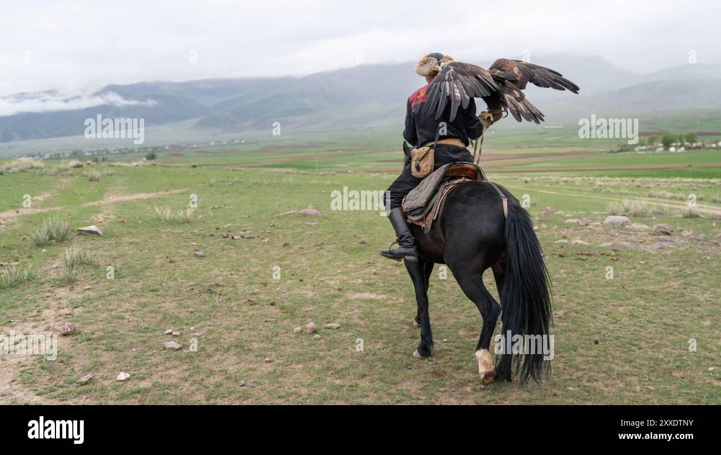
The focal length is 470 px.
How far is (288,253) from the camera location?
35.5 feet

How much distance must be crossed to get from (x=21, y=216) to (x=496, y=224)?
45.4ft

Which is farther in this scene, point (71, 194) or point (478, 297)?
point (71, 194)

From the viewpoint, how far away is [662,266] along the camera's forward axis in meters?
9.40

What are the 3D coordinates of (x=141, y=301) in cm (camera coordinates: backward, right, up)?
(-754, -354, -119)

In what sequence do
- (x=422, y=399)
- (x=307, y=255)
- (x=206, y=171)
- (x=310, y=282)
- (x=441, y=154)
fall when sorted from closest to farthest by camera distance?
(x=422, y=399) → (x=441, y=154) → (x=310, y=282) → (x=307, y=255) → (x=206, y=171)

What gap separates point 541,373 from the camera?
5180 mm

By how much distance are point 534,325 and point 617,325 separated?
2.37 metres

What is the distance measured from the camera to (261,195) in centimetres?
1931

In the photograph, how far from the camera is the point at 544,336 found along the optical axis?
5.11 m

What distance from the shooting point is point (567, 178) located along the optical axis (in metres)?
40.2

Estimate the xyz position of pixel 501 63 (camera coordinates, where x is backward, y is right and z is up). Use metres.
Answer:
(-6.15, 1.86, 2.16)

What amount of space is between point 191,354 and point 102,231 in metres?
7.64

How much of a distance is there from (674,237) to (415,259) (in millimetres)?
9081

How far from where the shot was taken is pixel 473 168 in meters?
5.89

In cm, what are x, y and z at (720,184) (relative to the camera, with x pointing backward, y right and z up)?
(-3009, 2316, 279)

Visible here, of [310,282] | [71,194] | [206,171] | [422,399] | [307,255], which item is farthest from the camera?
[206,171]

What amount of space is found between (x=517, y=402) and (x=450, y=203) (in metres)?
2.28

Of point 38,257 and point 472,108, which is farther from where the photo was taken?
point 38,257

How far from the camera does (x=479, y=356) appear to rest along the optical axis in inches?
199

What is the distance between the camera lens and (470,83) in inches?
195

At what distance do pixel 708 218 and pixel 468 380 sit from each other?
13.7 m

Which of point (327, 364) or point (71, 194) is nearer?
point (327, 364)
